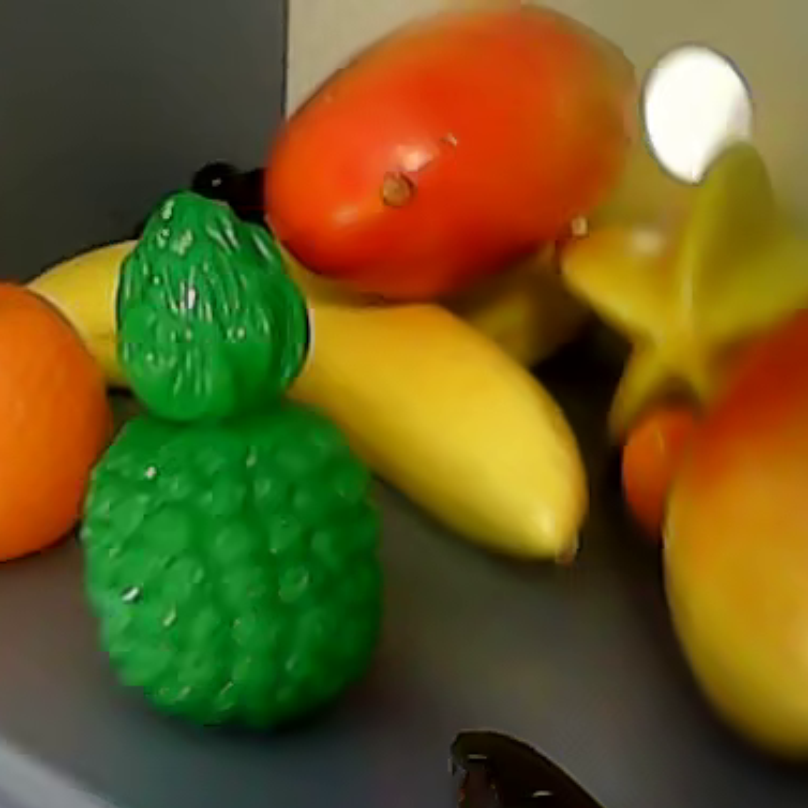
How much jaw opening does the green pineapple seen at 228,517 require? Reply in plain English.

3.6 cm

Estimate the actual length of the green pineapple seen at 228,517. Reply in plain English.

It's about 7.1 cm long.

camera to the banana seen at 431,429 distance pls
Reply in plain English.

27.0 cm.

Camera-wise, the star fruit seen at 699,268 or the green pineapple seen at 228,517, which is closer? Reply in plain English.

The green pineapple sits closer.

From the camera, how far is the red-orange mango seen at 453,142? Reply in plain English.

Roughly 27.4 cm.

